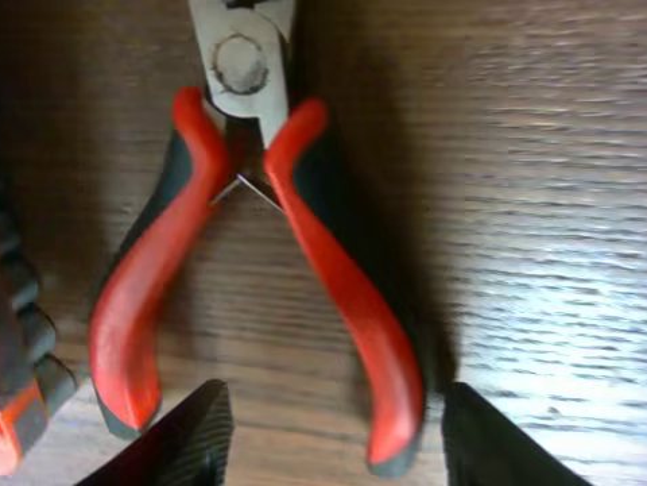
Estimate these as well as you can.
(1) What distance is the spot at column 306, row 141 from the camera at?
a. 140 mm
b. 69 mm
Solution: b.
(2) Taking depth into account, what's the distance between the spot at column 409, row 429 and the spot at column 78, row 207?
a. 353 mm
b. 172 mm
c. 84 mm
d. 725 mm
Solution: c.
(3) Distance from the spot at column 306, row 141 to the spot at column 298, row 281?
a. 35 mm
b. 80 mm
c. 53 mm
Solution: a.
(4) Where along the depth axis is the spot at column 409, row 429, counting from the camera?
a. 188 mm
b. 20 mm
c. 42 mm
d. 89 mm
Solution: d.
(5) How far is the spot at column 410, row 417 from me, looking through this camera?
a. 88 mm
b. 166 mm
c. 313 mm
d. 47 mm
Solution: a.
